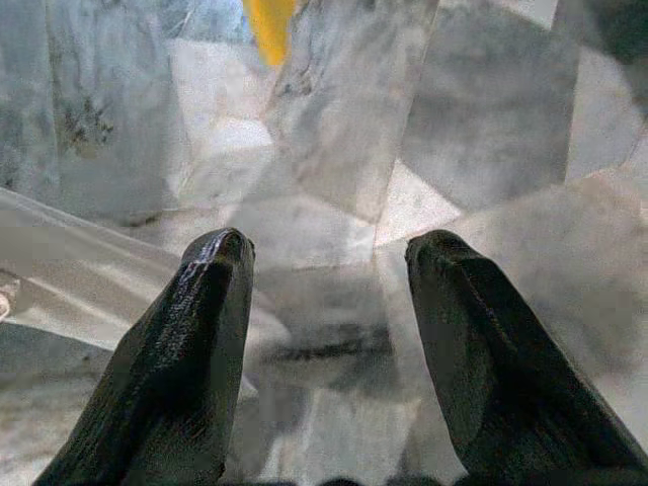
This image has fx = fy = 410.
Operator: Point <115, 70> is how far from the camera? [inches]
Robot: Its depth is about 38.6 in.
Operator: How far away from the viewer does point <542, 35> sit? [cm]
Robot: Estimated at 85.2 cm.
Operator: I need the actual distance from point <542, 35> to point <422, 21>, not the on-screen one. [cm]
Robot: That's roughly 24.8 cm.
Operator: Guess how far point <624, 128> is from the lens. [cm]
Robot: The depth is 74.4 cm.
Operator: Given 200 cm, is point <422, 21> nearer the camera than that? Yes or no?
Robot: yes
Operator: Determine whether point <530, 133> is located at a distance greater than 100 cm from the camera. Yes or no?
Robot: no
